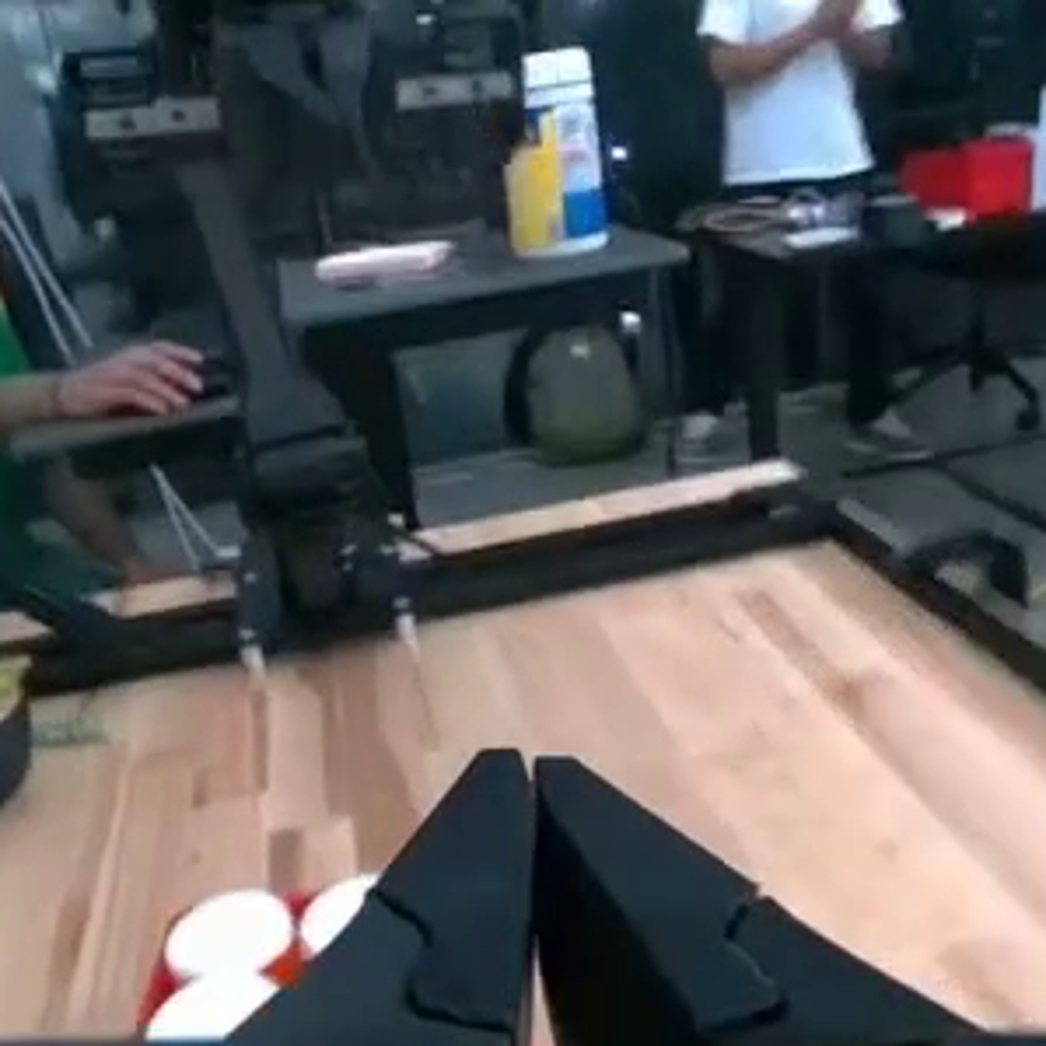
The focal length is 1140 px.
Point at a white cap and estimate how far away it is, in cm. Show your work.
Location: (232, 932)
Edge pixels: (167, 940), (292, 928)
Span in the image = √((292 − 167)² + (940 − 928)²) = 126 px
Actual span ≈ 4.6 cm
Depth = focal length × actual span ÷ span in the image = 1140 × 4.6 ÷ 126 = 41.6 cm
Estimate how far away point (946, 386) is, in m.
3.86
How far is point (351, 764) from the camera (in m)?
0.64
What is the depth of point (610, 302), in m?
1.30
